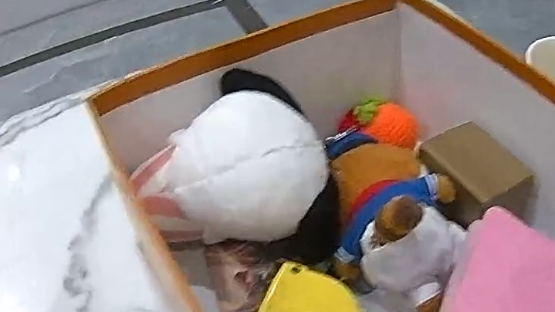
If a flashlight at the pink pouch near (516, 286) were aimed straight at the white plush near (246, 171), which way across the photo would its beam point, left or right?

left

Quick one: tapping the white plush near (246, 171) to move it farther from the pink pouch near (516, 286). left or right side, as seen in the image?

right

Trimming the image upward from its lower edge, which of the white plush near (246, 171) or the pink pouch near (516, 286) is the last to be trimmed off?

the white plush

